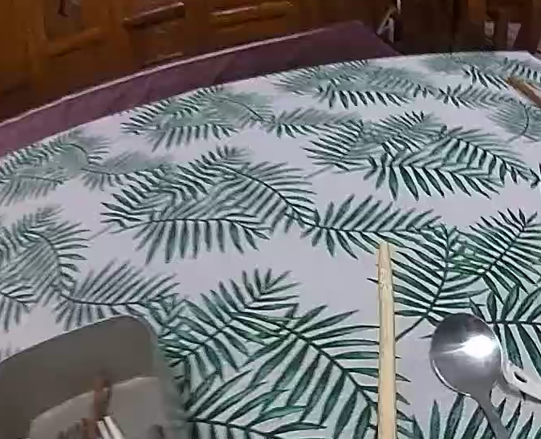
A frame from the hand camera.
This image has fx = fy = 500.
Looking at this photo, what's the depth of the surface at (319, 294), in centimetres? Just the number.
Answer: 33.4
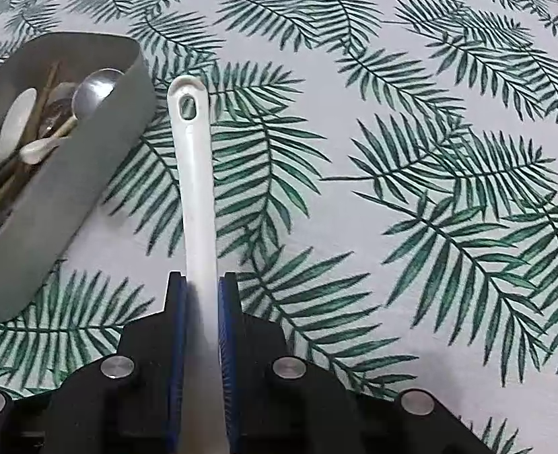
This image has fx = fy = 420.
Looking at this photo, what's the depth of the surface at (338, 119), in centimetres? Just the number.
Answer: 28.6
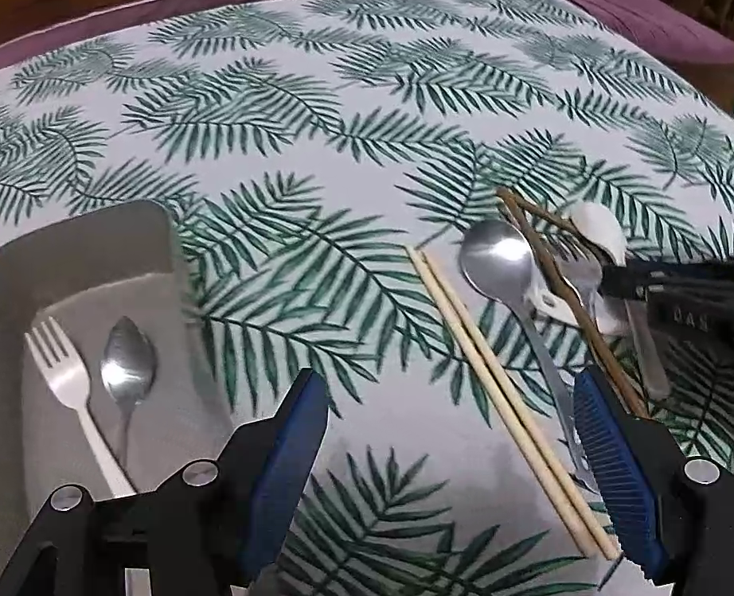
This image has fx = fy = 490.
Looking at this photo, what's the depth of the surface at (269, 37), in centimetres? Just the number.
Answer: 49.7
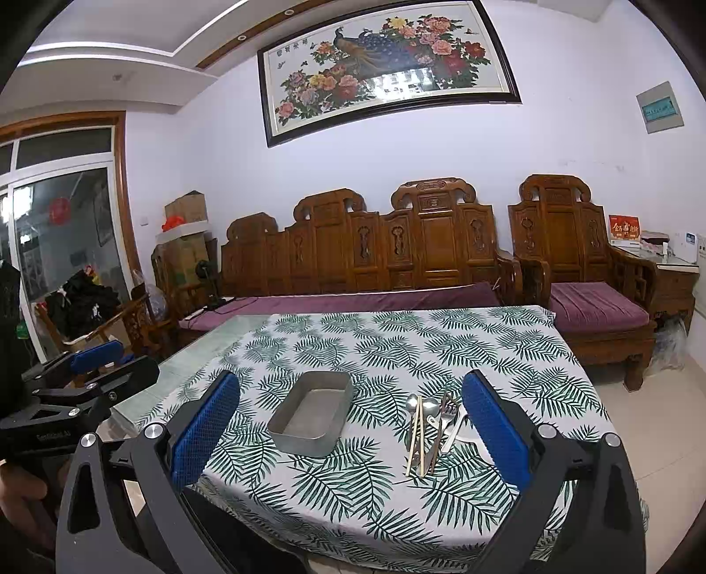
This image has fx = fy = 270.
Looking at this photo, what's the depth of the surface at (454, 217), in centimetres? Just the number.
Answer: 149.6
